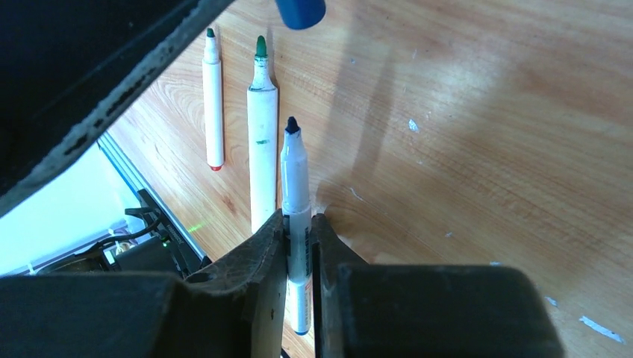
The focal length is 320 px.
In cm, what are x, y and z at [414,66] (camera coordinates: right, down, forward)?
(2.8, -3.1, 8.9)

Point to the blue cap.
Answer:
(300, 12)

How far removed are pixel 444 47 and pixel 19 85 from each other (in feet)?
0.287

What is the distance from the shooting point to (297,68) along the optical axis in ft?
0.403

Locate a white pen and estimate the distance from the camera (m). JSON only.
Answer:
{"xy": [294, 175], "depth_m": 0.108}

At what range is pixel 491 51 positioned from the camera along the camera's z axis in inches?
2.89

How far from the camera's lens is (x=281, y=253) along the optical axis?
11.1 cm

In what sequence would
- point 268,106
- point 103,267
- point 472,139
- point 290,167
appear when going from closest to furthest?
point 472,139 → point 290,167 → point 268,106 → point 103,267

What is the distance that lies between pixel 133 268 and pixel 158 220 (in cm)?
6.6

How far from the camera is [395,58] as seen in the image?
0.092 m

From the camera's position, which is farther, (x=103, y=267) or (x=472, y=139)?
(x=103, y=267)

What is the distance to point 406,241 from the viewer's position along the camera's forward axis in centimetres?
11.7

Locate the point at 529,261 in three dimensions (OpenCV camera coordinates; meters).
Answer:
(0.059, 0.023, 0.086)

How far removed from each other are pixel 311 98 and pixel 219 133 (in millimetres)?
82

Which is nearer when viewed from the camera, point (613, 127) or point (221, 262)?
point (613, 127)

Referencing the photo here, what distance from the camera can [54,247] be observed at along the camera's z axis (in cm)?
60.1

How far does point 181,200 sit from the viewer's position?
318 mm

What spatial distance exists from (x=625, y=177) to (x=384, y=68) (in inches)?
2.44

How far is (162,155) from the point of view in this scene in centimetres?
30.4
